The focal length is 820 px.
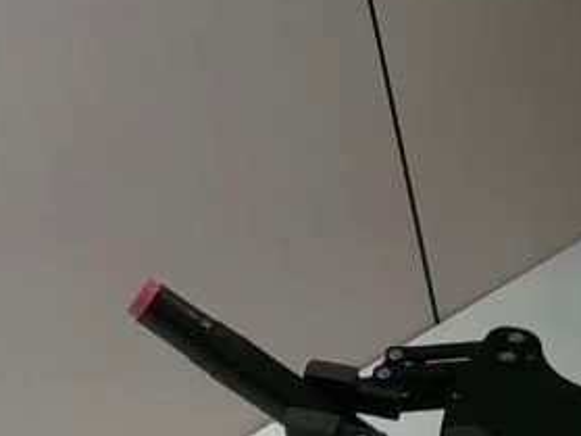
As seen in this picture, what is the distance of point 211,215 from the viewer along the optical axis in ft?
1.862

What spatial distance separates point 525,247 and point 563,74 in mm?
155

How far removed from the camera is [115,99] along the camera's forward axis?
19.97 inches

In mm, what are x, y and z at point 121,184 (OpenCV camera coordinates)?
(-109, -22, 525)

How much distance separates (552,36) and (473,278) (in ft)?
0.708

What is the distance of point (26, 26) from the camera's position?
1.527 ft

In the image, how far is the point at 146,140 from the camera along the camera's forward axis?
1.727 ft

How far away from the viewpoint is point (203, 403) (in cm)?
60.1

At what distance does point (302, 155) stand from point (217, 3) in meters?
0.129

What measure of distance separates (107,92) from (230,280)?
0.540 ft

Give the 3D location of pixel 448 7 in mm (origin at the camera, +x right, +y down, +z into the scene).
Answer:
(120, -161, 634)

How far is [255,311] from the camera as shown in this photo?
608mm

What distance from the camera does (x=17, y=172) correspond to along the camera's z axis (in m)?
0.485

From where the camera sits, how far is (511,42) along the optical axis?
0.678m

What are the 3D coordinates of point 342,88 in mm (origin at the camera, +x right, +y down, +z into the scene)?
(37, -94, 601)

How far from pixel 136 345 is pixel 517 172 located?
365 millimetres

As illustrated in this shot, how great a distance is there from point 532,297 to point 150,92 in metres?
0.343

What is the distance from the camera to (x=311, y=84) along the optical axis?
0.585m
